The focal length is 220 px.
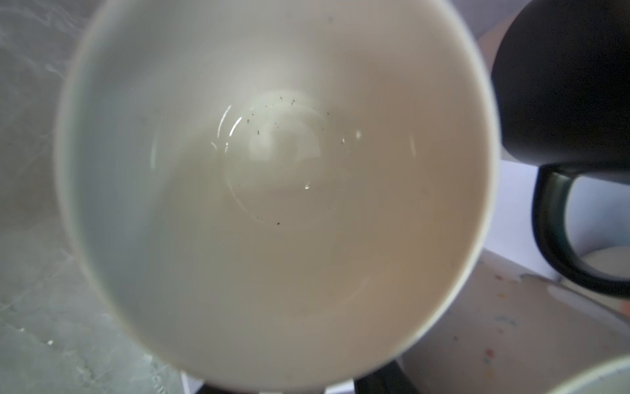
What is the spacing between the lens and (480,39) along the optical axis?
12.2 centimetres

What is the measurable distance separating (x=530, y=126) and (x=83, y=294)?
24.3 centimetres

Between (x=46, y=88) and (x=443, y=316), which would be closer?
(x=443, y=316)

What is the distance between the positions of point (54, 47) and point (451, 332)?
0.686ft

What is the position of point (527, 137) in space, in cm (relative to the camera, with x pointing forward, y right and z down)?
(9.3, 9.3, -2.2)

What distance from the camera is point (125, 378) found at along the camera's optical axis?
0.14 meters

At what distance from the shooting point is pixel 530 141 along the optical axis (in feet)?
0.31

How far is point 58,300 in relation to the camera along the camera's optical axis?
132 millimetres

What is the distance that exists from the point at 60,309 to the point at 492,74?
26.2cm

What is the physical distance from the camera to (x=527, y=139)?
9.4 centimetres

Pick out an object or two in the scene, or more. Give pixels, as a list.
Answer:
- cream-lined cup (272, 190)

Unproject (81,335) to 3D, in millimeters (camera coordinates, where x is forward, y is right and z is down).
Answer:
(137, -140, 82)

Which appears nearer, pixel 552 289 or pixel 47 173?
pixel 552 289

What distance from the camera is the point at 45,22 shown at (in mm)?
107

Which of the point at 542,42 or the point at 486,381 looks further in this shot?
the point at 542,42

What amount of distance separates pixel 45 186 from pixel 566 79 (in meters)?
0.24

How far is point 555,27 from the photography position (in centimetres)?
7.8

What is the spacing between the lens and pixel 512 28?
0.312 ft
